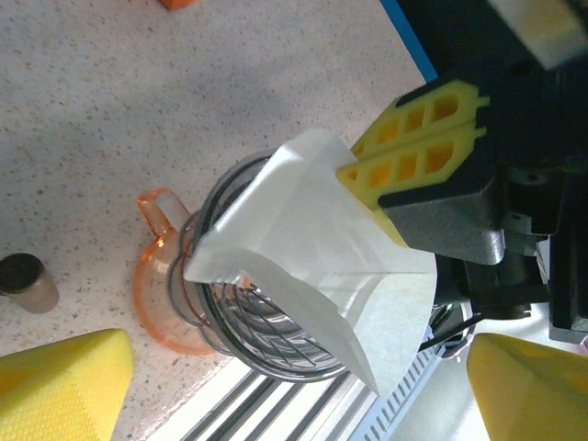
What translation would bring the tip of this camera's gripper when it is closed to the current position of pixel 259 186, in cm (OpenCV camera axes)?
(-1.4, -4.7, 4.2)

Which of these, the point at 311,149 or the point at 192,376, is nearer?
the point at 311,149

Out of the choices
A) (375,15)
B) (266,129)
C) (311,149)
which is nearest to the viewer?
(311,149)

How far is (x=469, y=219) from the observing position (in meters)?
0.11

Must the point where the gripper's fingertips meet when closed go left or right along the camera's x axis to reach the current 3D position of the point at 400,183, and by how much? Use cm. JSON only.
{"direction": "right", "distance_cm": 3.5}

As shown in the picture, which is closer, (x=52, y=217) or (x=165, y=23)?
(x=52, y=217)

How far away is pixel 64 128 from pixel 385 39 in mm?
461

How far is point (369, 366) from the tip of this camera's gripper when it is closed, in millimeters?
59

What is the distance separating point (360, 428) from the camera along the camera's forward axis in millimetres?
347

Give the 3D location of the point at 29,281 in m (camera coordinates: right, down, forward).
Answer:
(-0.121, 0.028, 0.161)

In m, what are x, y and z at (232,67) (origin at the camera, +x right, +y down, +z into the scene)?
(-0.064, -0.159, 0.371)

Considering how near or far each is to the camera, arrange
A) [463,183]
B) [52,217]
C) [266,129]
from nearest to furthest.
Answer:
[463,183], [52,217], [266,129]

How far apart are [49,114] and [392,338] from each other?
28.6 cm

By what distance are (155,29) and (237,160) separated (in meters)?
0.14

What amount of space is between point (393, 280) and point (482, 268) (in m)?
0.21

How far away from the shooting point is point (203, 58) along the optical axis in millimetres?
354

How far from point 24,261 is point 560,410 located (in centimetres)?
20.0

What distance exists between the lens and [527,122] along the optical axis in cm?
9.4

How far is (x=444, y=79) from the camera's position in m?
0.12

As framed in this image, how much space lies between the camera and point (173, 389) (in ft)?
0.88

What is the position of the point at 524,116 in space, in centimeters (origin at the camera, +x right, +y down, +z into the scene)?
(6.2, -2.8, 9.5)

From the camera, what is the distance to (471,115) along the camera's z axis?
0.355ft

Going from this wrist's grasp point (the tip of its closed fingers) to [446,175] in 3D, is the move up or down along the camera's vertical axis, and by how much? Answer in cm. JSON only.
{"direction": "up", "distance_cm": 4.7}

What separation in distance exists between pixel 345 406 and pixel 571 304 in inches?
11.41

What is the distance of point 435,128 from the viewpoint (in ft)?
0.39

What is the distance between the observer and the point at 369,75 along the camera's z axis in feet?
1.62

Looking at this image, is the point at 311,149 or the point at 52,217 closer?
the point at 311,149
